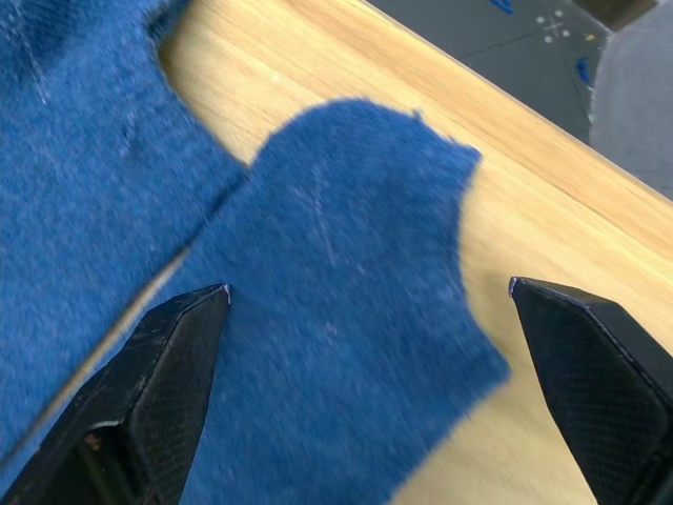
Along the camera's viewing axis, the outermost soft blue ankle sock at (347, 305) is 10.5cm out.
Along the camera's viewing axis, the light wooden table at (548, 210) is 12.1cm out.
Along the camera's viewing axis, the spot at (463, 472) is 11.0cm out.
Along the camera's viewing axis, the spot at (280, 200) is 10.6cm out.
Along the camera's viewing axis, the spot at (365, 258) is 10.6cm out.
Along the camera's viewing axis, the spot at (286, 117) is 11.0cm out.
